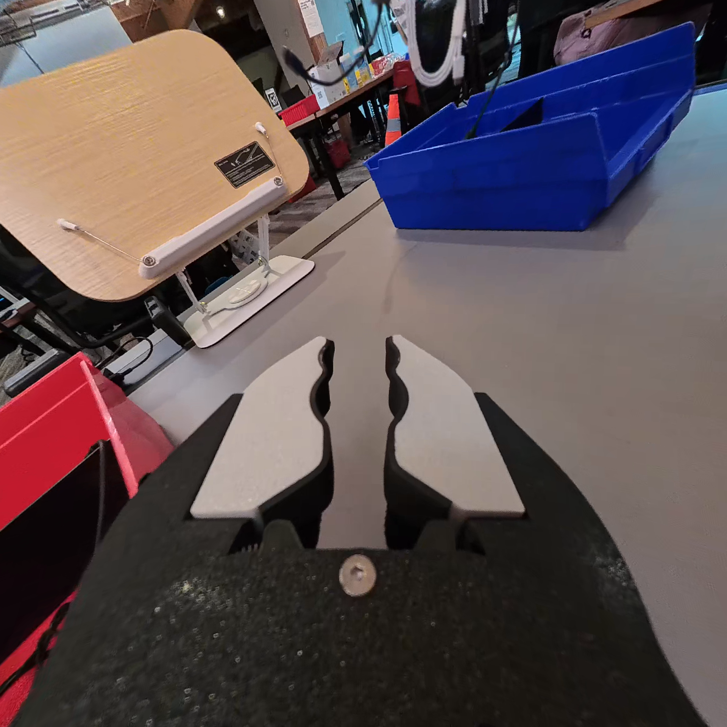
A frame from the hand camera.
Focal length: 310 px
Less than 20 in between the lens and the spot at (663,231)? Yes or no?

yes

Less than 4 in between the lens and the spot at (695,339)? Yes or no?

no

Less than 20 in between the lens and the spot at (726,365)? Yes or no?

yes

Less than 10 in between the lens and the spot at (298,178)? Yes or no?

no

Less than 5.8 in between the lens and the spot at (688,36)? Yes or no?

no

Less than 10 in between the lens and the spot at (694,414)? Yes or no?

yes

